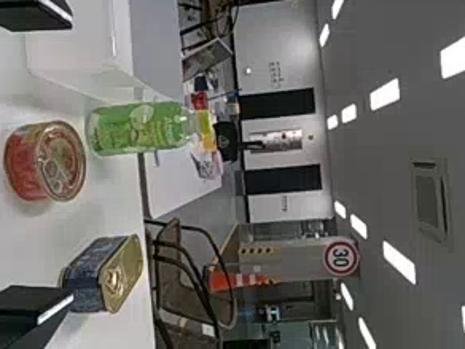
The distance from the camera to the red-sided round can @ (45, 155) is 0.301 m.
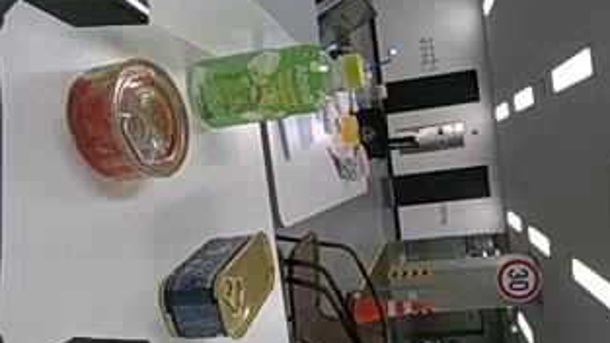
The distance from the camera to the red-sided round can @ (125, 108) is 0.248 m.
